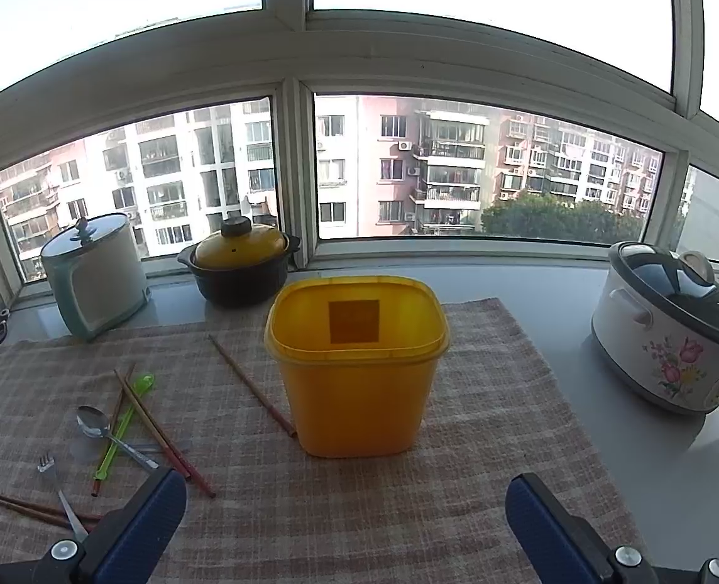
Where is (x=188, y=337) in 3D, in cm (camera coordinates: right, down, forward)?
(-24.2, 5.9, 50.9)

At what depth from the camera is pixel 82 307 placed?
1.545ft

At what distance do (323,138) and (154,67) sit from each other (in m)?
0.316

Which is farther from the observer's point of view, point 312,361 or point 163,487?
point 312,361

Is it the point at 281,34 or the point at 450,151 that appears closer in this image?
the point at 281,34

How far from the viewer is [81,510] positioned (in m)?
0.264

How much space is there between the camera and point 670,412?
0.388m

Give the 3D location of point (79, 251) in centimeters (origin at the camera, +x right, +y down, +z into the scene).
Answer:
(-40.3, -7.8, 45.6)

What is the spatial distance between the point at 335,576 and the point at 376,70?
643 millimetres

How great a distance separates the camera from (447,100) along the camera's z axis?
0.623 m

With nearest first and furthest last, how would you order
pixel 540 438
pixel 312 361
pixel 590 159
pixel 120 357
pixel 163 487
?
pixel 163 487 → pixel 312 361 → pixel 540 438 → pixel 120 357 → pixel 590 159

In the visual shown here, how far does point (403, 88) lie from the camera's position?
1.910 feet

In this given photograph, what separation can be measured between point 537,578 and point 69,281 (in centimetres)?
65.4

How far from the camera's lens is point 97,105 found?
0.479 meters

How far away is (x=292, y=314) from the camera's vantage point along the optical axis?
0.353 m

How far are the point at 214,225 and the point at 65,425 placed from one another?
0.450m

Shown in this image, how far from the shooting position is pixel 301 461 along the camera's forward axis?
342 mm

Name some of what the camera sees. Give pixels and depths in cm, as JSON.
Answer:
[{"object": "bin", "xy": [356, 360], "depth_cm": 26.8}]
